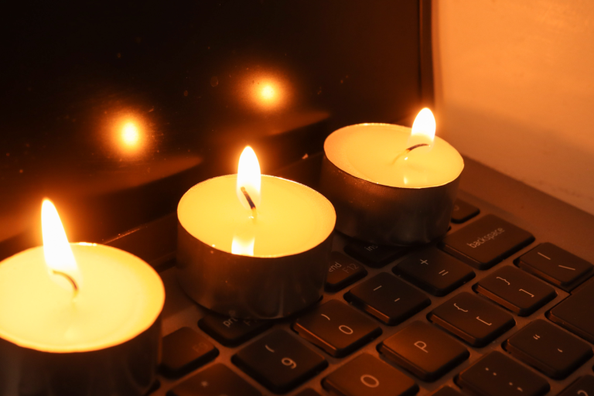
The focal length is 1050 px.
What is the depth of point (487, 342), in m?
0.23
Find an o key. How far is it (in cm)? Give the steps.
Location: (370, 386)
Opposite edges: (323, 379), (416, 392)
Size in the image = √((416 - 323)² + (392 - 379)²) = 94 px
Actual size ≈ 2.0 cm
Depth = focal length · actual size / size in the image = 1050 · 2.0 / 94 = 22.3 cm
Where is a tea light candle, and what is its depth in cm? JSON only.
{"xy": [71, 326], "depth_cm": 21.6}
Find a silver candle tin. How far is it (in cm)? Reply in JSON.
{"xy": [73, 377], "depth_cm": 20.1}
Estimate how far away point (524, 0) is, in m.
0.29
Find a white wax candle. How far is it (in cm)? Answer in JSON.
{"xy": [66, 312], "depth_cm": 22.0}
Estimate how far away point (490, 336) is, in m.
0.24
